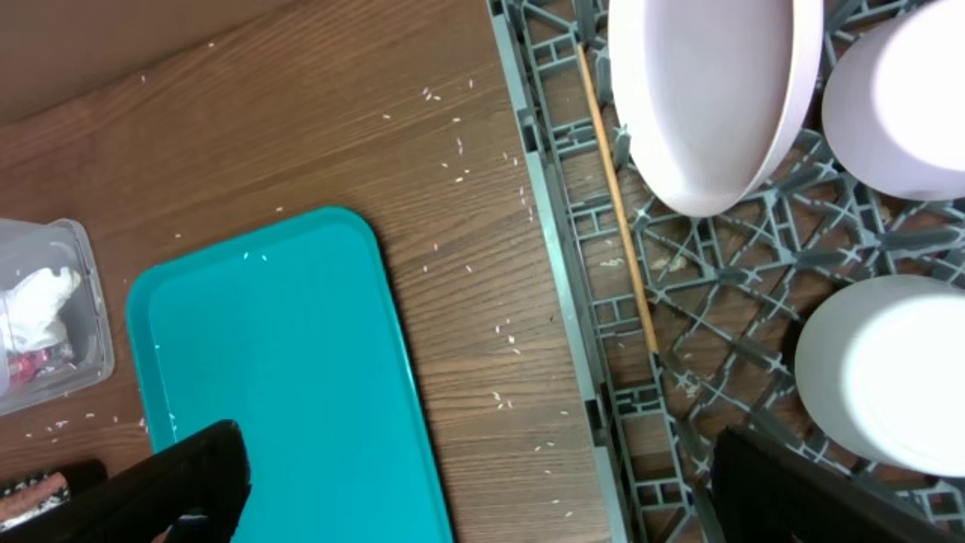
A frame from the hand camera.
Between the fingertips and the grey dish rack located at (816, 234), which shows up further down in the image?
The fingertips

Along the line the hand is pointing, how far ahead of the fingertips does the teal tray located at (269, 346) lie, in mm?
Approx. 333 mm

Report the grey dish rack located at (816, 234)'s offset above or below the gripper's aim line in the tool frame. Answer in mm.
Down by 50 mm

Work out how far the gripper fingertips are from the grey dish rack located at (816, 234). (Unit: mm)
Approx. 354 mm

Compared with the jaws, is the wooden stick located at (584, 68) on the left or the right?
Right

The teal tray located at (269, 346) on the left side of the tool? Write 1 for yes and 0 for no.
1

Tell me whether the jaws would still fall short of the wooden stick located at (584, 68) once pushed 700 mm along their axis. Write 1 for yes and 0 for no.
0

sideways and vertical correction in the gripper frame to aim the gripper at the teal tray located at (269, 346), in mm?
Left by 209 mm and down by 197 mm

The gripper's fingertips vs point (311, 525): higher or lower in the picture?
Higher

